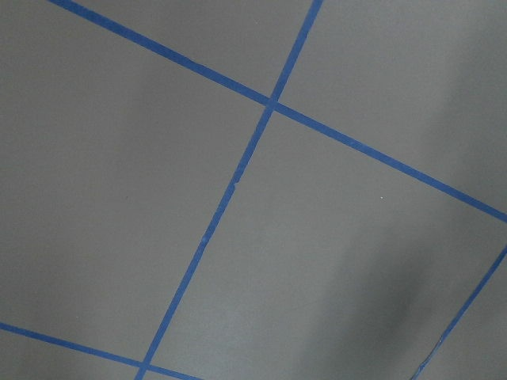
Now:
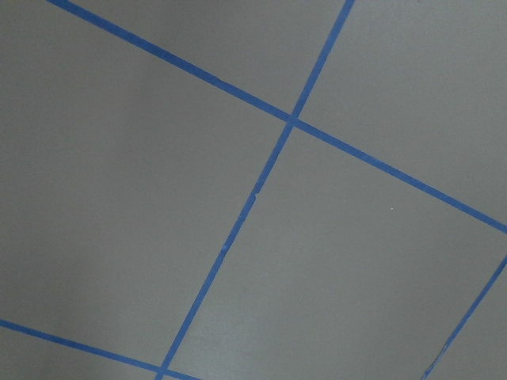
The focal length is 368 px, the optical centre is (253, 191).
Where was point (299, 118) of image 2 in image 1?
[278, 101]
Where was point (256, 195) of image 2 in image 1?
[235, 184]
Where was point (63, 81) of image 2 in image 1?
[23, 66]
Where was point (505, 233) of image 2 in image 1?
[504, 222]
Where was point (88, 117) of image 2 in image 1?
[51, 104]
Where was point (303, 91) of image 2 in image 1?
[283, 72]
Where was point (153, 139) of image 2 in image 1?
[122, 126]
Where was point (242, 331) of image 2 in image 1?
[226, 325]
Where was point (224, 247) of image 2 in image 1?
[203, 239]
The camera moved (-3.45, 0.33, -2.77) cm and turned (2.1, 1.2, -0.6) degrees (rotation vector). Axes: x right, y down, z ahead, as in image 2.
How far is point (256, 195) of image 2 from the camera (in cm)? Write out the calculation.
Same point in image 1: (235, 184)
Lens distortion: small
Without the rotation = (235, 184) rotated by (-2.1, -1.2, 0.6) degrees = (227, 197)
Shift in x = 227 − 256 = -29 px
Pixels from centre = 227 − 253 = -26 px
Depth = (focal length × move right − pixels from centre × move ahead) / shift = (368 × (-3.45) − (-26) × (-2.77)) / (-29) = (-1269.6 − 72.02) / (-29) = -1341.62 / (-29) = 46.3 cm
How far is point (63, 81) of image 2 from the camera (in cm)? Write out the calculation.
Same point in image 1: (23, 66)
Lens distortion: small
Without the rotation = (23, 66) rotated by (-2.1, -1.2, 0.6) degrees = (16, 77)
Shift in x = 16 − 63 = -47 px
Pixels from centre = 16 − 253 = -237 px
Depth = (focal length × move right − pixels from centre × move ahead) / shift = (368 × (-3.45) − (-237) × (-2.77)) / (-47) = (-1269.6 − 656.49) / (-47) = -1926.09 / (-47) = 41.0 cm
